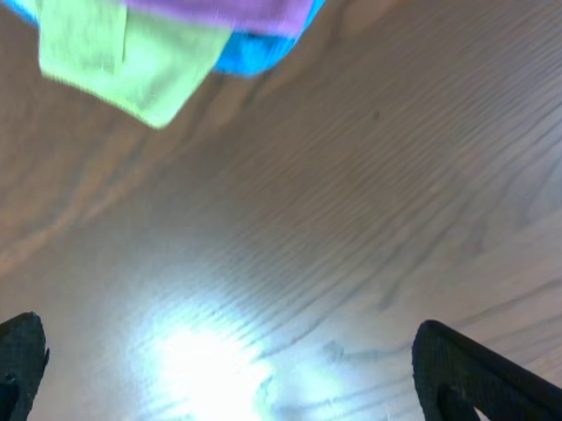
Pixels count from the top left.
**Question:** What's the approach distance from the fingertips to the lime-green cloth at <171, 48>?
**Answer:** 178 millimetres

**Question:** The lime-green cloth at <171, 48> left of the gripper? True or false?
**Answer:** true

